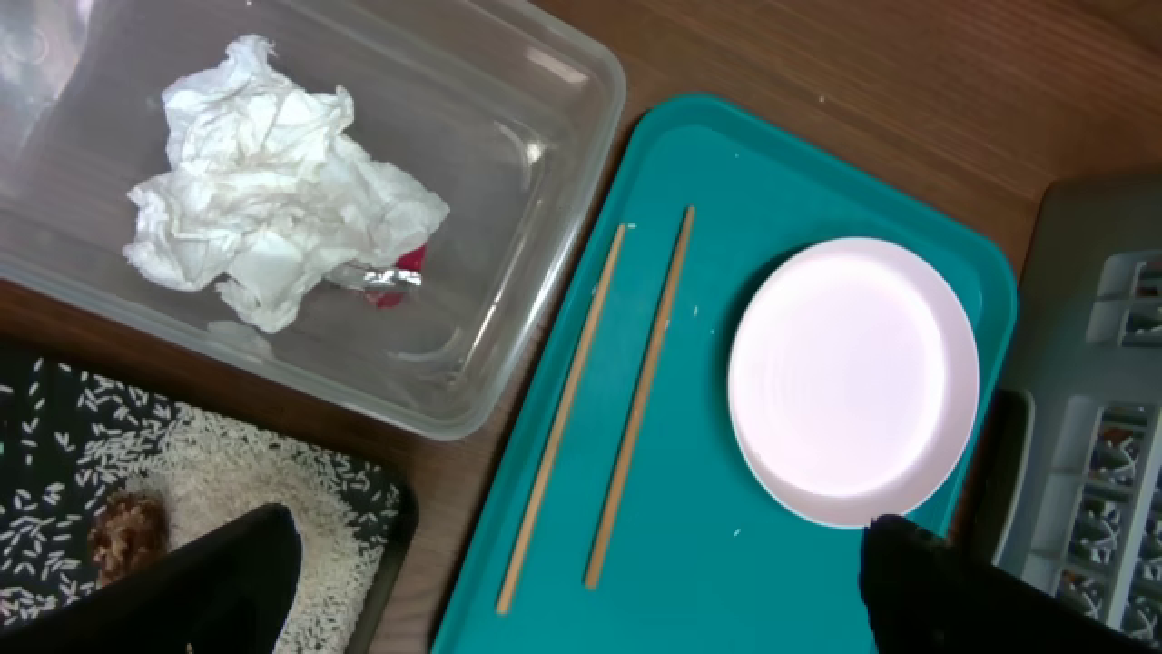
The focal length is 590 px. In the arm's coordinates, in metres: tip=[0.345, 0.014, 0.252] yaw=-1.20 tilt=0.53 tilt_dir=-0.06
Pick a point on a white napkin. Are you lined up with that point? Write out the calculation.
White napkin: at (276, 206)
Spot straight below the gripper: (481, 399)
Offset right in the image ≈ -0.096 m
Offset up in the image ≈ 0.093 m
Image right, in the arm's axes = (cos(yaw), sin(yaw)) = (cos(-1.20), sin(-1.20)) = (0.362, -0.932)
Image up, in the arm's axes = (-sin(yaw), cos(yaw)) = (0.932, 0.362)
Move = offset right * image right + offset up * image up = -0.096 * (0.362, -0.932) + 0.093 * (0.932, 0.362) = (0.052, 0.123) m
Goal = tip + move = (0.345, 0.014) + (0.052, 0.123) = (0.397, 0.137) m
Length of the move = sqrt(0.052^2 + 0.123^2) = 0.134 m
Lined up (within 0.02 m)? 0.134 >= 0.02, so no
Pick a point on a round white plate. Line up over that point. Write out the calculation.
Round white plate: at (854, 382)
Spot straight below the gripper: (481, 399)
Offset right in the image ≈ 0.249 m
Offset up in the image ≈ 0.005 m
Image right, in the arm's axes = (cos(yaw), sin(yaw)) = (cos(-1.20), sin(-1.20)) = (0.362, -0.932)
Image up, in the arm's axes = (-sin(yaw), cos(yaw)) = (0.932, 0.362)
Move = offset right * image right + offset up * image up = 0.249 * (0.362, -0.932) + 0.005 * (0.932, 0.362) = (0.095, -0.230) m
Goal = tip + move = (0.345, 0.014) + (0.095, -0.230) = (0.440, -0.216) m
Length of the move = sqrt(0.095^2 + (-0.230)^2) = 0.249 m
Already lined up (within 0.02 m)? 0.249 >= 0.02, so no
